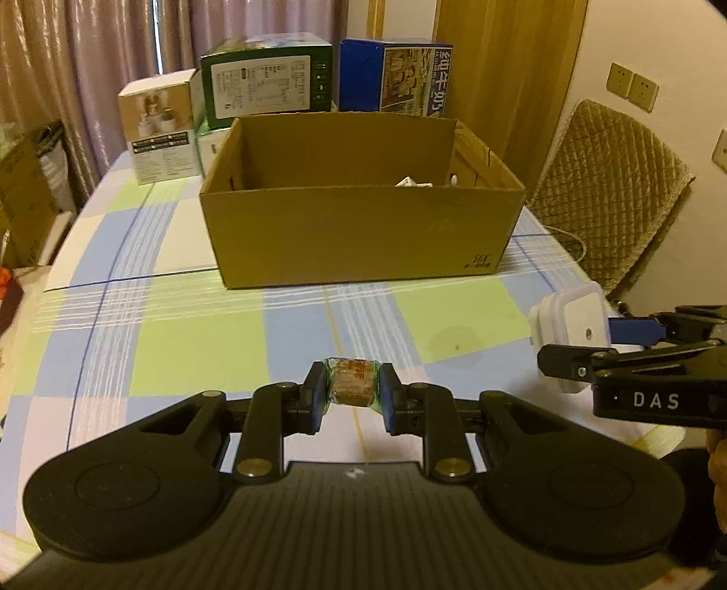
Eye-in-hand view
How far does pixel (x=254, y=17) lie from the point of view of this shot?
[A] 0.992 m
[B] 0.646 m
A
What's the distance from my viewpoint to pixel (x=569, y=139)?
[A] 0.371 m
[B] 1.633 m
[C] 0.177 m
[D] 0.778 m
D
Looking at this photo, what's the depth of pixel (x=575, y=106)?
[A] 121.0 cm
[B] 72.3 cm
B
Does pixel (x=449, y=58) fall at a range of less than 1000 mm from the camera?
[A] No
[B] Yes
B
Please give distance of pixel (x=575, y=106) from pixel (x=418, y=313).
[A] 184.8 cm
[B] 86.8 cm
B
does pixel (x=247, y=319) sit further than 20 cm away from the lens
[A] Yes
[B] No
A
